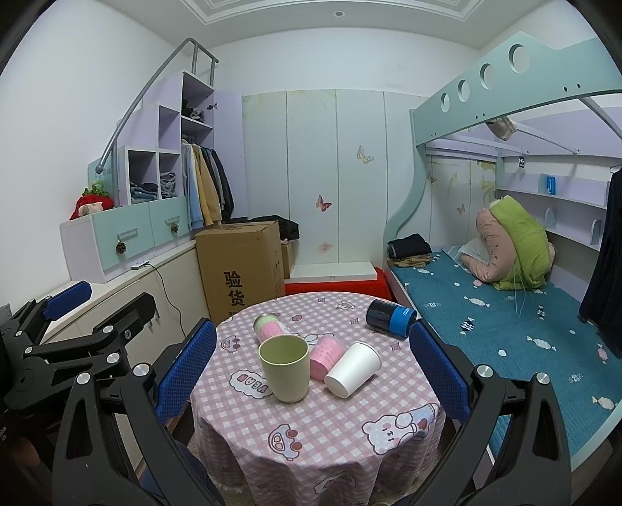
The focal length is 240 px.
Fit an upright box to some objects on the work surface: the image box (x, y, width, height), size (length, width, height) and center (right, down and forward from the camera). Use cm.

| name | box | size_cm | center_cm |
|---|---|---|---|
| white paper cup | [324, 342, 58, 56] | [8.8, 5.3, 6.6] | [7.3, 21.0, 36.7] |
| white paper cup | [259, 335, 51, 68] | [8.0, 7.1, 10.4] | [-4.1, 19.9, 36.4] |

